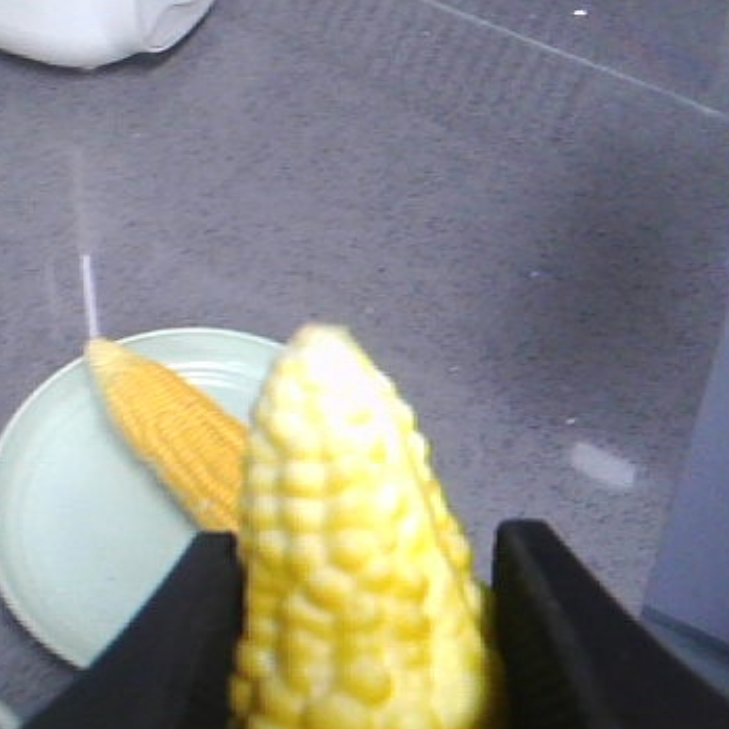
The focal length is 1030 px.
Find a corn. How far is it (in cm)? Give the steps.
Position in the image: (174, 427)
Edges: (141, 454), (207, 396)
Apparent size = √((207 − 141)² + (454 − 396)²) = 88 px
Physical size ≈ 4.2 cm
Distance from the camera = focal length × physical size ÷ apparent size = 1030 × 4.2 ÷ 88 = 49.2 cm
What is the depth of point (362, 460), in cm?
10.3
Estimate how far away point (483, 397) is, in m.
0.602
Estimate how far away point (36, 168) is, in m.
0.656
